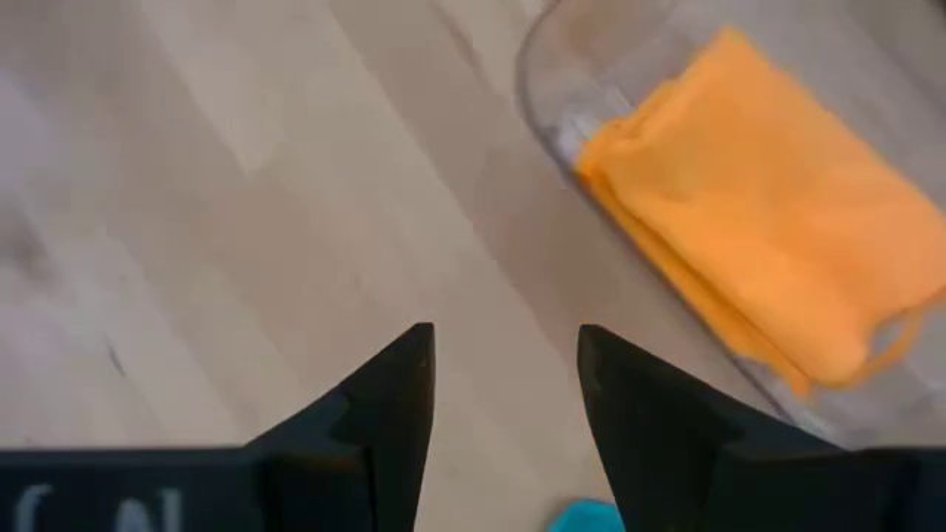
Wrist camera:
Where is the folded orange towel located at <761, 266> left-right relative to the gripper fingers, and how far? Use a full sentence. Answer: The sideways correction needed to align the end effector with the folded orange towel located at <761, 266> is 0.118 meters right.
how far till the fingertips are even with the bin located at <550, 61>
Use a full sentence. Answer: The gripper's remaining advance to be level with the bin located at <550, 61> is 0.176 meters.
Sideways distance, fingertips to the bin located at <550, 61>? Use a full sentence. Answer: The left-right offset of the bin located at <550, 61> with respect to the end effector is 0.029 meters right.
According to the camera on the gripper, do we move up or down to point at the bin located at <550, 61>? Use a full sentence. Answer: In the wrist camera frame, the gripper points at the bin located at <550, 61> by going up.
